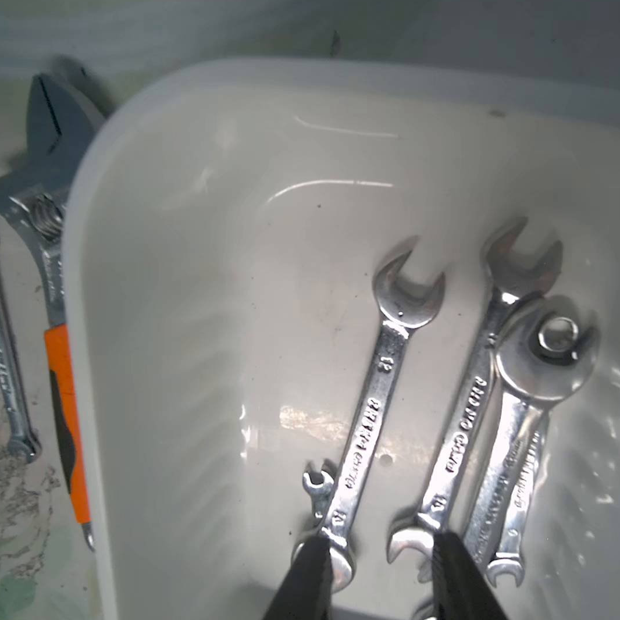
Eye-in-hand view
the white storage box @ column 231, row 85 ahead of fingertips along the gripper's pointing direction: 3.3 cm
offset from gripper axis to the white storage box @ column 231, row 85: 3.0 cm left, 9.2 cm up
